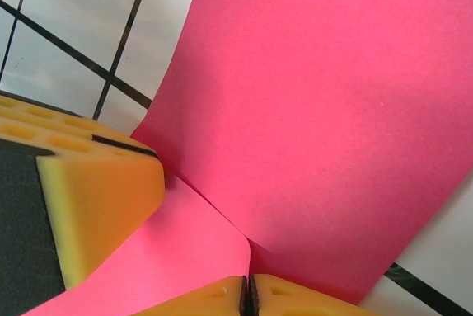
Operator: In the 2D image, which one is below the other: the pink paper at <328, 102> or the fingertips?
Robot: The fingertips
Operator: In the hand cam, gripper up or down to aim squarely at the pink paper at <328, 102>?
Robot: up
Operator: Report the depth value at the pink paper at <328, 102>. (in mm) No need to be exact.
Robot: 86
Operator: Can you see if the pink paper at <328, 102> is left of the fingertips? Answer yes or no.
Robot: No
